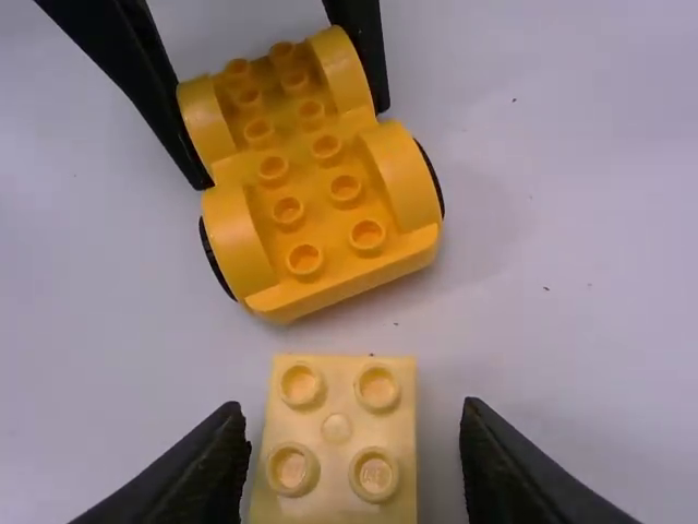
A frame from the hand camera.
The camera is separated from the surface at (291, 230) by 11 cm.
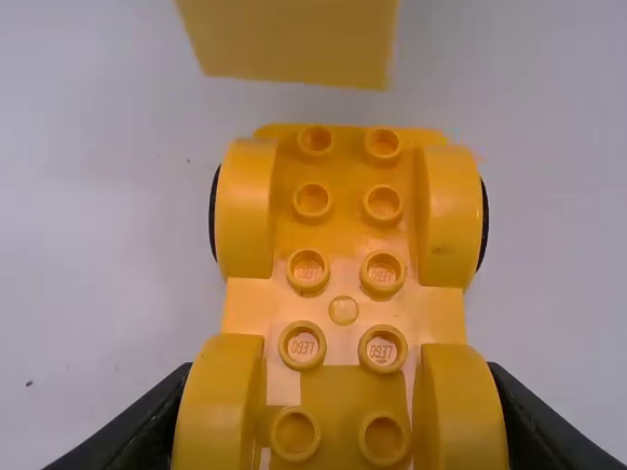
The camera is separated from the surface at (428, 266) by 9 cm.
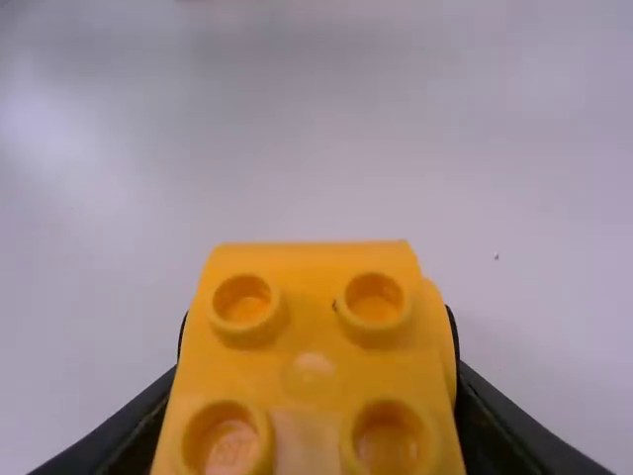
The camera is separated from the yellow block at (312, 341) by 7 cm.
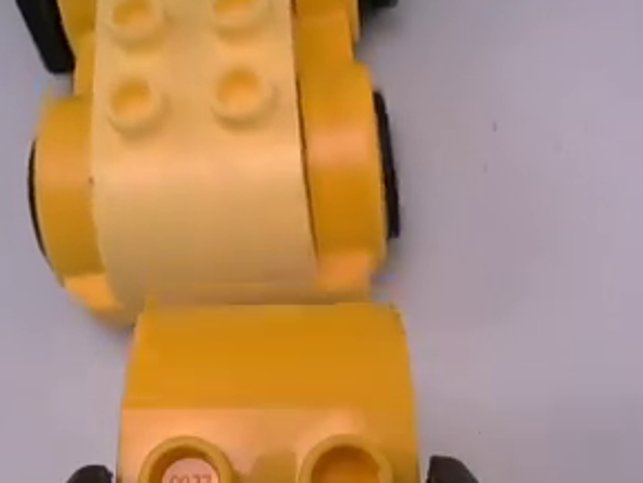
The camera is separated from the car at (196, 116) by 13 cm.
